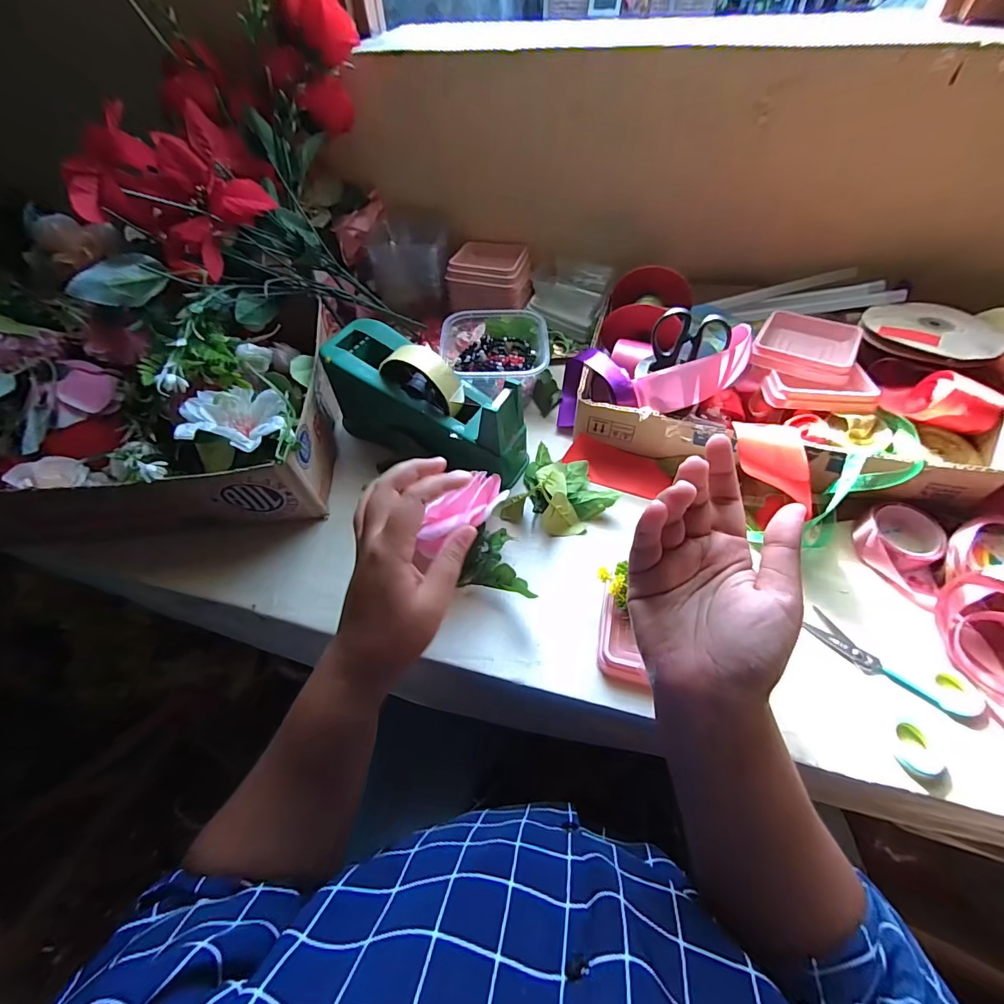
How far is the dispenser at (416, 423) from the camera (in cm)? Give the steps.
Opposite edges: (319, 356), (528, 455)
Real span ≈ 22.9 cm
Span in the image = √((528 - 319)² + (455 - 356)²) = 231 px
Focal length ≈ 440 px
Depth = focal length × real span / span in the image = 440 × 22.9 / 231 = 43.6 cm
